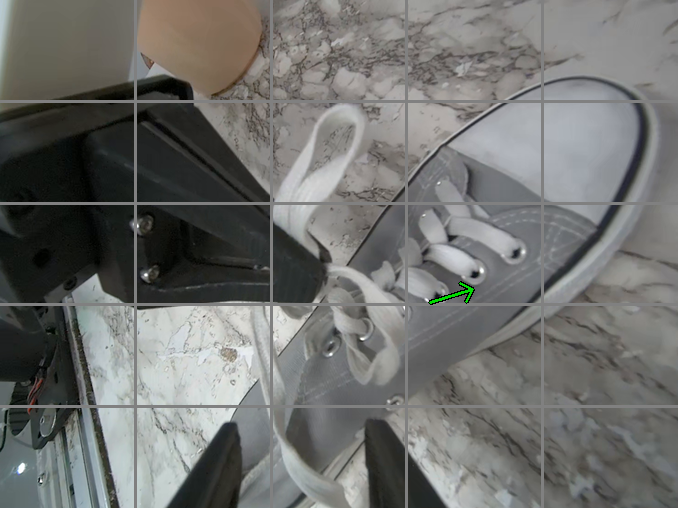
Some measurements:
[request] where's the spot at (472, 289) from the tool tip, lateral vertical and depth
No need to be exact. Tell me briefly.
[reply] 7 centimetres right, 3 centimetres up and 4 centimetres forward, gripper frame.
